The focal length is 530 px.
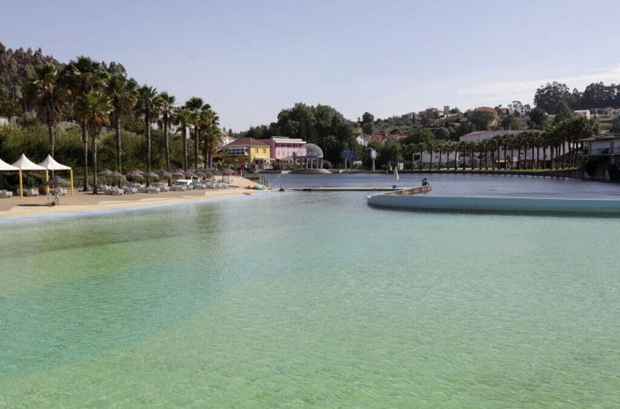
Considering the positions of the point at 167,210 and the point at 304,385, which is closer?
the point at 304,385

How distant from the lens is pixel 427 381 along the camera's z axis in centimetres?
727

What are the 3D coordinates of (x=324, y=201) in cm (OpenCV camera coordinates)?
(118, -25, 4378)

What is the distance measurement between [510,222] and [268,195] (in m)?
28.2

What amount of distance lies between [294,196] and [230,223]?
2410 cm

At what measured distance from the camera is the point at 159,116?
56094 millimetres

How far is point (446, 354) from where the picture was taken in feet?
27.1

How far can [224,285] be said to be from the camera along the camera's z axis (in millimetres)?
13273

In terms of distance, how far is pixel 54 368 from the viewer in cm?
784

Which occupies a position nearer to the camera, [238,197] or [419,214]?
[419,214]

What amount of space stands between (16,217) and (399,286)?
23112 millimetres

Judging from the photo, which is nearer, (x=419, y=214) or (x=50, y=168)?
(x=419, y=214)

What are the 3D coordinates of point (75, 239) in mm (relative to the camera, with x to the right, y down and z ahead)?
(-9360, 1405, 21172)

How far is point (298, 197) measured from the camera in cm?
4934

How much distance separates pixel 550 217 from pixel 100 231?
77.2ft

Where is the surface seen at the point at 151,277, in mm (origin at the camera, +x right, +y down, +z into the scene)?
(-4227, 1948, 14078)

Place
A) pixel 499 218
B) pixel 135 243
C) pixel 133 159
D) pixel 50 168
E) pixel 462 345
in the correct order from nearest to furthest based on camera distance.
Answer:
pixel 462 345 < pixel 135 243 < pixel 499 218 < pixel 50 168 < pixel 133 159

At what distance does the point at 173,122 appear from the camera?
58.7 m

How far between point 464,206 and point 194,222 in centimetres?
1695

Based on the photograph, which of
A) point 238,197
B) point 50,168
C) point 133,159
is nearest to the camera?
point 50,168

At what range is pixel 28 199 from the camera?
37625 millimetres

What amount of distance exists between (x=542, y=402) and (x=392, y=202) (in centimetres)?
2969

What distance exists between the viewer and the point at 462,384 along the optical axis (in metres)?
7.14
